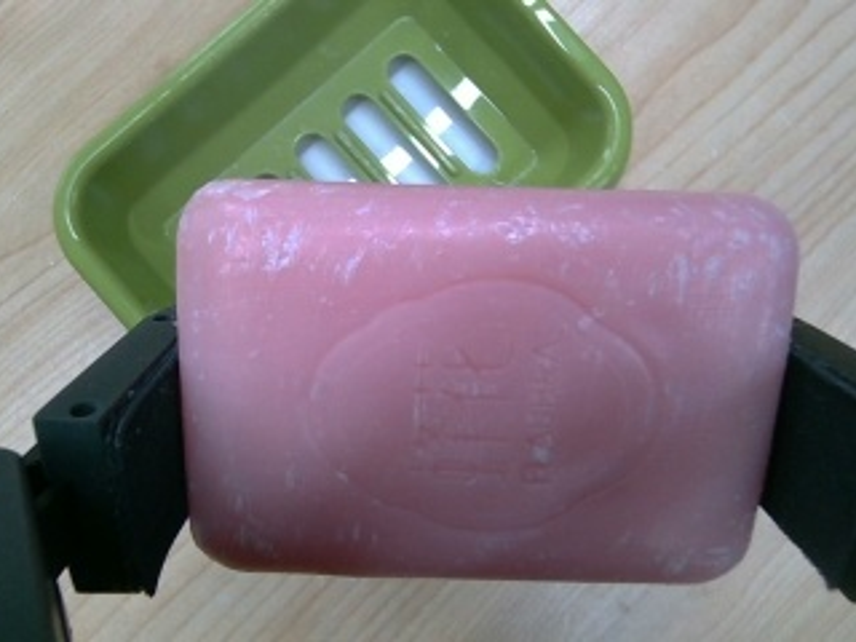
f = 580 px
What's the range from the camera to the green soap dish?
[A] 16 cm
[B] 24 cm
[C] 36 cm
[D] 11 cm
[A]
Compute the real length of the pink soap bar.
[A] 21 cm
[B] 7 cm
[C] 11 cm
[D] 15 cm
[B]
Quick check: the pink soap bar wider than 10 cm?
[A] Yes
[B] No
[B]
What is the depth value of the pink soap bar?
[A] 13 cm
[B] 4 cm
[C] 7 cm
[C]
